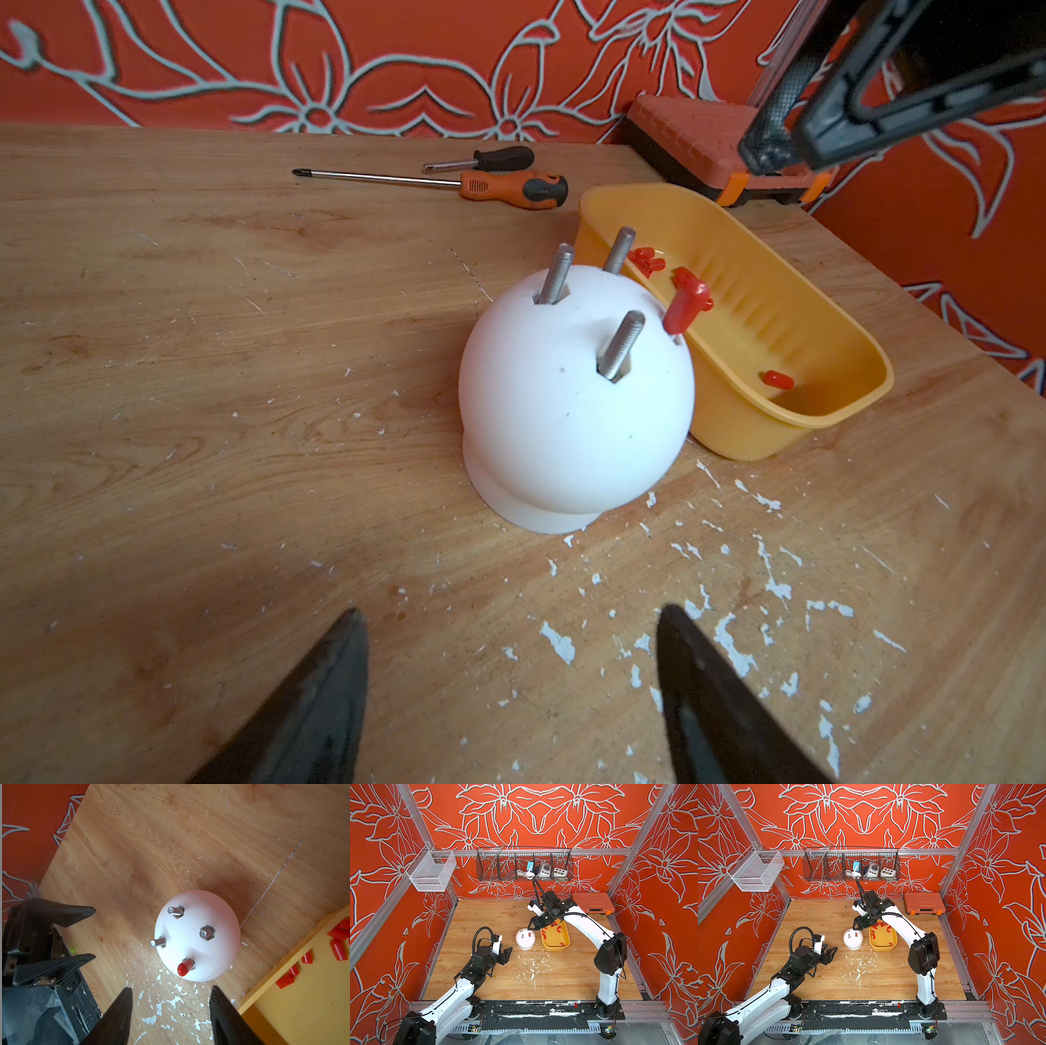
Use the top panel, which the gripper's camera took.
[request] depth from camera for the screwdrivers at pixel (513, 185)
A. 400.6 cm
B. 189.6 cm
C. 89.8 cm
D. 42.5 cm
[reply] D.
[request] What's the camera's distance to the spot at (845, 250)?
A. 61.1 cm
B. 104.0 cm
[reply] A.
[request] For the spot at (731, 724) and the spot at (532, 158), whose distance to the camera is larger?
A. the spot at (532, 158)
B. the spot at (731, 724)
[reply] A.
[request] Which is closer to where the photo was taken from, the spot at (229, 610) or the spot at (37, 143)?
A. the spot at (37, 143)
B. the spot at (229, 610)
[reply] B.
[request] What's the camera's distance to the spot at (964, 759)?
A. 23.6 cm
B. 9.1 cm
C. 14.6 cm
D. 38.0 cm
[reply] A.
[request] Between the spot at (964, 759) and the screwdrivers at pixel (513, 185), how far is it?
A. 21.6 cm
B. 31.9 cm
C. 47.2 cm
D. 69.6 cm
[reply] C.
